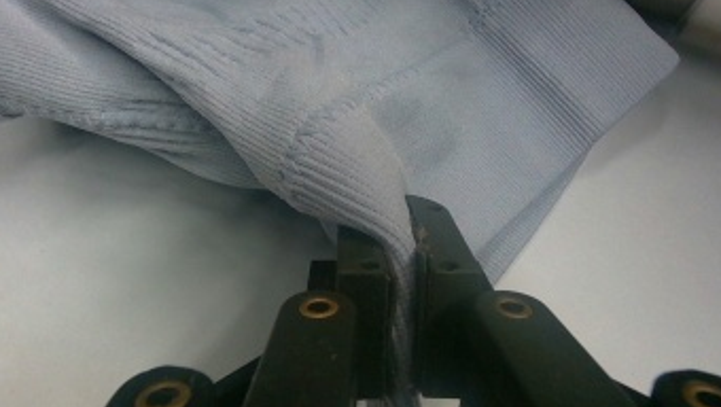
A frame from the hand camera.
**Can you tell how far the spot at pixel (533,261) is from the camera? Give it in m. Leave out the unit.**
0.141

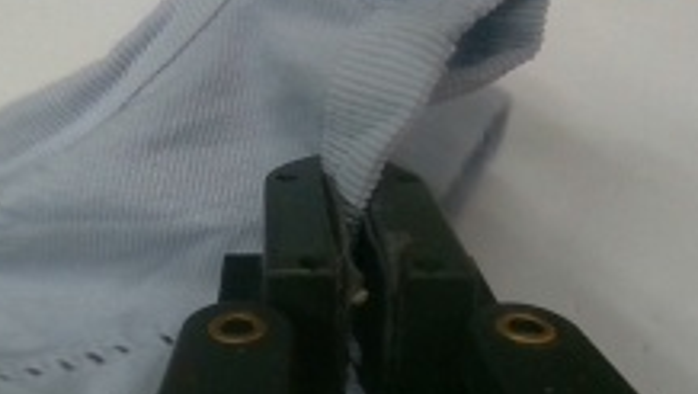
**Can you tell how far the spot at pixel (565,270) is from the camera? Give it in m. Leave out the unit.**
0.155

